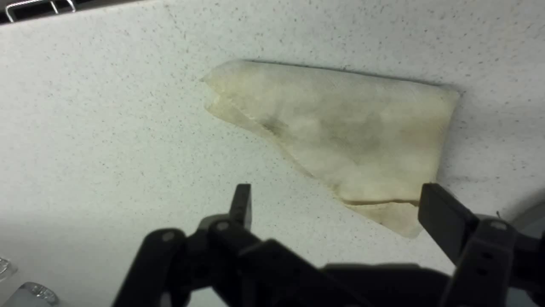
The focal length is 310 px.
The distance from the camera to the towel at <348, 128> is 286 mm.
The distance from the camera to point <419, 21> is 227 mm.
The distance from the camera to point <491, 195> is 303 mm.
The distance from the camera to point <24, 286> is 618 mm.
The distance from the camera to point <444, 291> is 77 mm.
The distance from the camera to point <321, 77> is 263 mm.
